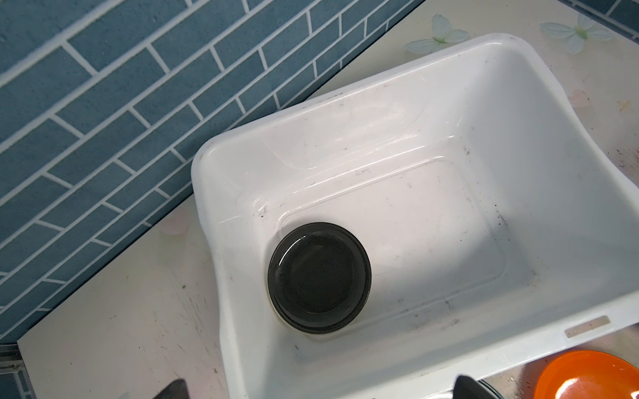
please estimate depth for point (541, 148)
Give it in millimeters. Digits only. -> 330
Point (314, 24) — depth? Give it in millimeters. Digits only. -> 461
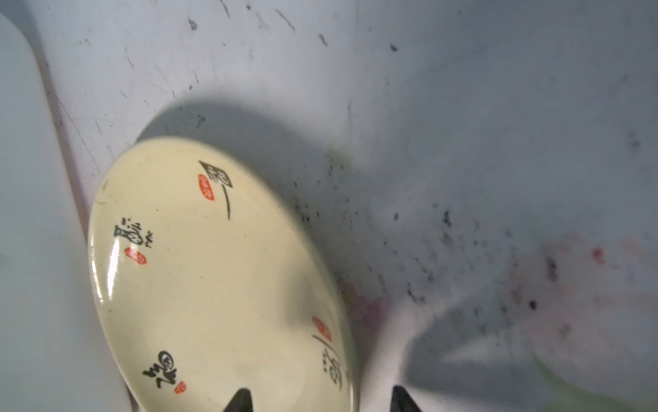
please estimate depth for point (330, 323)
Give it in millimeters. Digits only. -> 94
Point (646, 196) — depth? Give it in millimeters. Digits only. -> 67
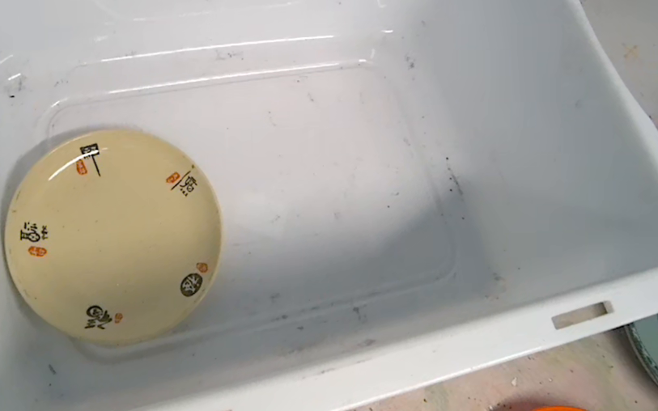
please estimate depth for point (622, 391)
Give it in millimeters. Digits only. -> 480
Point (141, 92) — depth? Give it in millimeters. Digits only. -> 427
